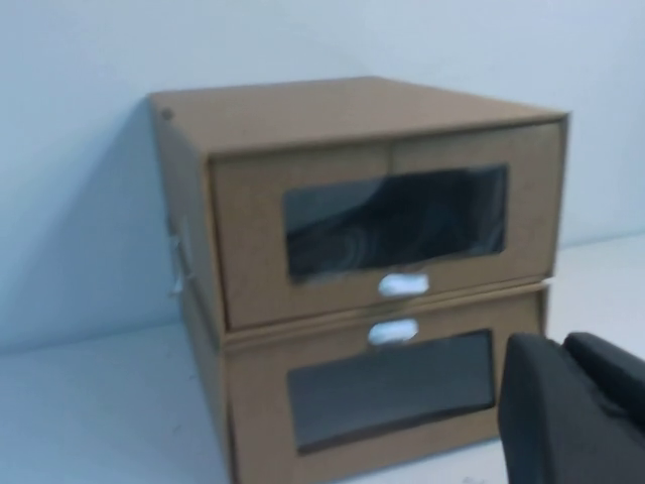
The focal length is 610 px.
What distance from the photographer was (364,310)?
443 mm

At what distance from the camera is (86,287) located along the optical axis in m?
0.678

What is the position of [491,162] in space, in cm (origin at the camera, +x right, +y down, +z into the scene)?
(12.4, -6.2, 43.3)

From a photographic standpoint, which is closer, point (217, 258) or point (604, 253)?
point (217, 258)

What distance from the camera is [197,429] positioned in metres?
0.544

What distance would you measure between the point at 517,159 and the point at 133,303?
0.456 meters

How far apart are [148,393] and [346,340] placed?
0.247 meters

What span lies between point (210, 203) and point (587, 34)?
0.612 m

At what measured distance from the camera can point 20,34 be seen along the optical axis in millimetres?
576

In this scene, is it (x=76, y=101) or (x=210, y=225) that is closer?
(x=210, y=225)

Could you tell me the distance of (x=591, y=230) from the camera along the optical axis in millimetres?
885

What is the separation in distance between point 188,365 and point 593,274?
20.68 inches

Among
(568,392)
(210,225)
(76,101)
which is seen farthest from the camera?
(76,101)

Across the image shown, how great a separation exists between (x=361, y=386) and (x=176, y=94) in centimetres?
34.8

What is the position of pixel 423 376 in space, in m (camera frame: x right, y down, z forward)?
(0.085, 0.100, 0.486)

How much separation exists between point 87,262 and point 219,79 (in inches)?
9.65

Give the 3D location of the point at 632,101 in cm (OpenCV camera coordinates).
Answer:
(42.6, -20.1, 82.9)

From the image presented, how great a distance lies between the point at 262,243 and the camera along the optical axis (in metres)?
0.402

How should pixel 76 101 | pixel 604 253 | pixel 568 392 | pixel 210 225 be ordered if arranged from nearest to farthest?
pixel 568 392
pixel 210 225
pixel 76 101
pixel 604 253

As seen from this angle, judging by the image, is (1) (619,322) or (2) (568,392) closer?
(2) (568,392)

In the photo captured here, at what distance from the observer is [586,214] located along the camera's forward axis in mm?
871

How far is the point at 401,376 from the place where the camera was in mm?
479

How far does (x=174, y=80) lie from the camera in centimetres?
63.5
